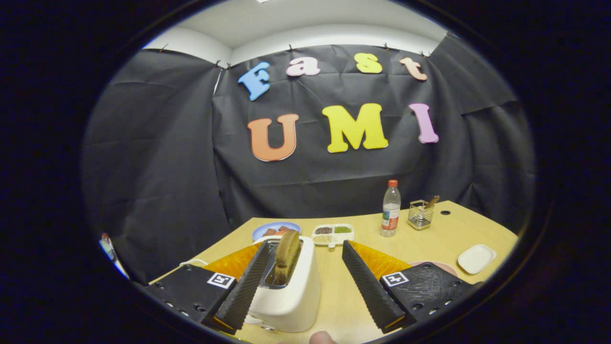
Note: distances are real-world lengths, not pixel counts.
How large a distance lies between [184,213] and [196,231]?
13.9cm

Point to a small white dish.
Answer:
(476,258)

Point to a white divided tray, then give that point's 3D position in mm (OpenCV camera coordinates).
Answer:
[333,234], at (91, 267, 551)

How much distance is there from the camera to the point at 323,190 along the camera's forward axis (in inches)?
34.35

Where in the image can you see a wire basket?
(420, 214)

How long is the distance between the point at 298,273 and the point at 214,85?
4.123ft

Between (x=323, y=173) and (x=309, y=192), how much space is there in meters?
0.15

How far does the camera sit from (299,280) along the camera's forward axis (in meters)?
0.15

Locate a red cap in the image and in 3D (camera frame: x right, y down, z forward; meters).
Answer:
[393, 183], at (0.280, 0.036, 0.465)

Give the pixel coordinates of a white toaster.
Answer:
(291, 291)

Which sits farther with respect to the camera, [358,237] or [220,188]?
[220,188]

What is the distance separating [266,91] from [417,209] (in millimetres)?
1127

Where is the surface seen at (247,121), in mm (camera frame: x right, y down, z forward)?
(-395, -388, 869)

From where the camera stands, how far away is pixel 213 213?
0.74 meters

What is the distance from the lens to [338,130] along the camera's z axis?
0.85 metres

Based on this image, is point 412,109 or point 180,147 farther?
point 412,109

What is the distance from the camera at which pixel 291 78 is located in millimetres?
835

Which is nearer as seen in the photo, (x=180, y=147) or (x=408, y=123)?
(x=180, y=147)

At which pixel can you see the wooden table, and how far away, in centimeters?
(429, 239), 35.9 centimeters

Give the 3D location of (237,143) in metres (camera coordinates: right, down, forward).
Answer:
(-0.439, -0.212, 0.836)

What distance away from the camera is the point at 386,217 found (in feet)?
1.54

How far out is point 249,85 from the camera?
0.85 m

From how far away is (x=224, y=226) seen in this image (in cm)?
79.2
